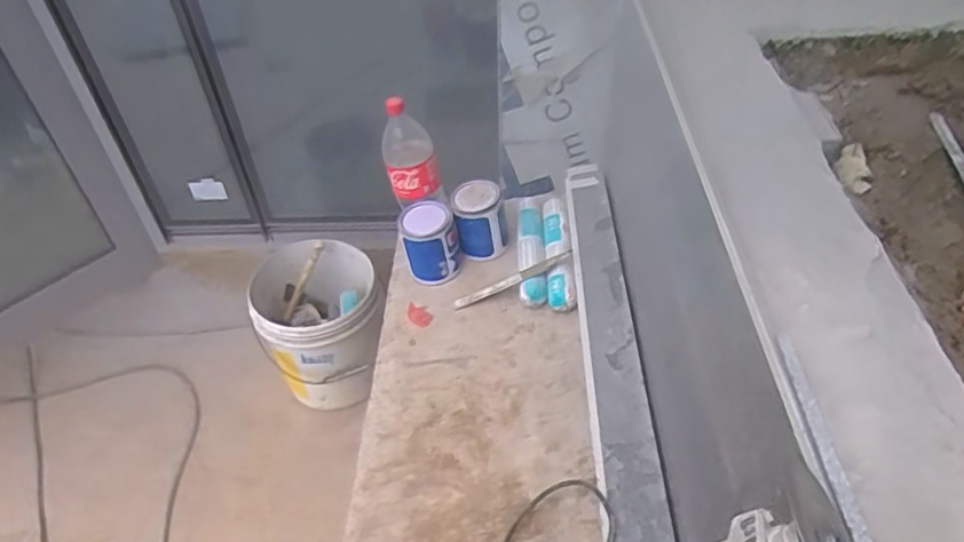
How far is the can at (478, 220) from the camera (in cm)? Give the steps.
Opposite edges: (472, 180), (486, 261)
True size across the view ~ 15.6 cm
Size in the image = sqrt((486 - 472)**2 + (261 - 180)**2) = 82 px
Focal length ~ 660 px
Depth = focal length * true size / size in the image = 660 * 15.6 / 82 = 125.6 cm
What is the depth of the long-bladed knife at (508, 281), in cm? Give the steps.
Opposite edges: (454, 306), (571, 254)
True size across the view ~ 23.0 cm
Size in the image = sqrt((571 - 454)**2 + (306 - 254)**2) = 128 px
Depth = focal length * true size / size in the image = 660 * 23.0 / 128 = 118.6 cm
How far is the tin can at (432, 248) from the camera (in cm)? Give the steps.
Opposite edges: (428, 200), (428, 285)
True size across the view ~ 15.8 cm
Size in the image = 285 - 200 = 85 px
Depth = focal length * true size / size in the image = 660 * 15.8 / 85 = 122.7 cm
